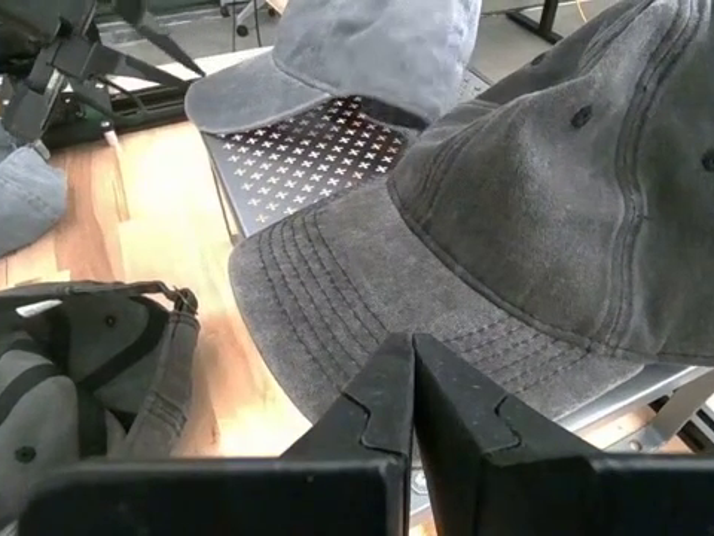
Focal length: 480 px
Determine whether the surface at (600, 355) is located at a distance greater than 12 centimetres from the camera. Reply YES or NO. YES
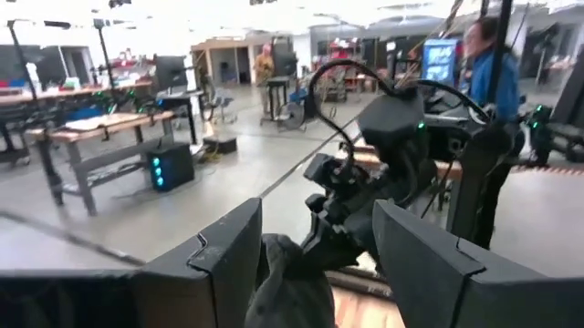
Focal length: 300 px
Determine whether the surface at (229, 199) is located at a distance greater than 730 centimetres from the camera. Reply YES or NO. NO
